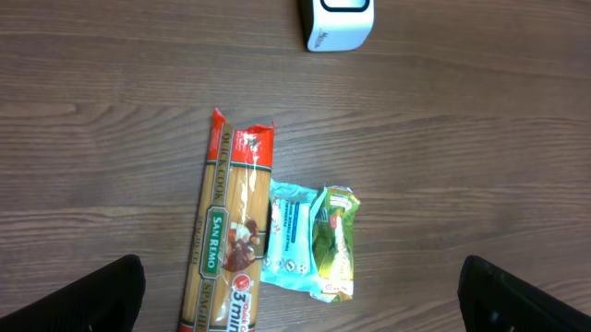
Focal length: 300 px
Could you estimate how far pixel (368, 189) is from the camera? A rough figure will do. Looking through the camera, pixel (368, 189) is about 0.44 m away.
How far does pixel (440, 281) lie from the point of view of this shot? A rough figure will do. Pixel (440, 281) lies at roughly 0.44 m from the camera.
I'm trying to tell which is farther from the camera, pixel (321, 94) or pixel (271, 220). Of pixel (321, 94) and pixel (271, 220), the one sitting further away is pixel (321, 94).
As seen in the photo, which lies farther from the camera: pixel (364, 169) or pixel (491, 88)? Between pixel (364, 169) and pixel (491, 88), the one lying at greater depth is pixel (491, 88).
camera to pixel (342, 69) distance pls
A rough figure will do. Along the camera's viewing axis, pixel (342, 69) is 0.45 m out.
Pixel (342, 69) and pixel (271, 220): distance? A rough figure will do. As the crow flies, pixel (342, 69) to pixel (271, 220) is 0.25 m.
